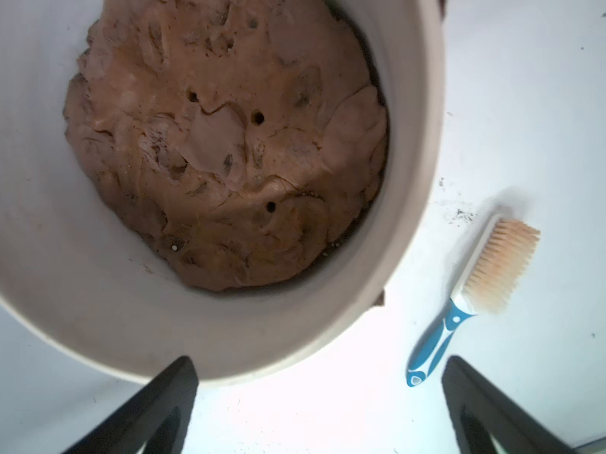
* **estimated depth of the lumpy brown clay-like mass at column 224, row 149 (cm):** 15.1
* **depth reading for pixel column 542, row 383 (cm):** 25.9
* **distance from camera to pixel column 568, row 386 (cm):** 25.6
* **camera proximity pixel column 453, row 352 vs pixel column 428, row 58:** pixel column 428, row 58
